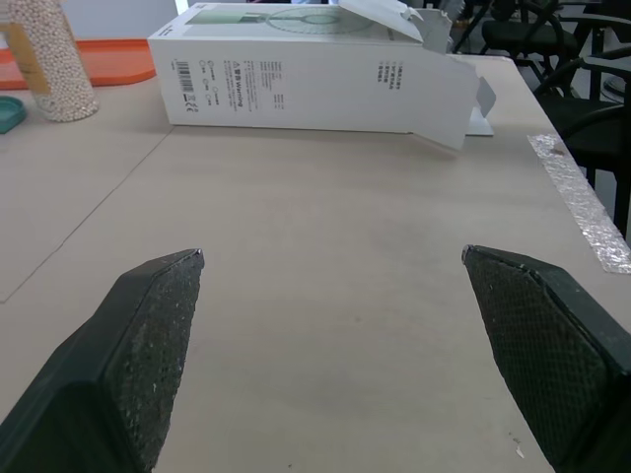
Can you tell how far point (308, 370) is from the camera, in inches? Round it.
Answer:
8
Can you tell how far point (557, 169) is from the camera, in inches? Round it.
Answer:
13
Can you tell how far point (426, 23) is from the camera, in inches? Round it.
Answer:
15
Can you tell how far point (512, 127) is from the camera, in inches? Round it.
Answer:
16
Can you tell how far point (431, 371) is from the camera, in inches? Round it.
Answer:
8
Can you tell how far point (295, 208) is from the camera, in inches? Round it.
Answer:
12
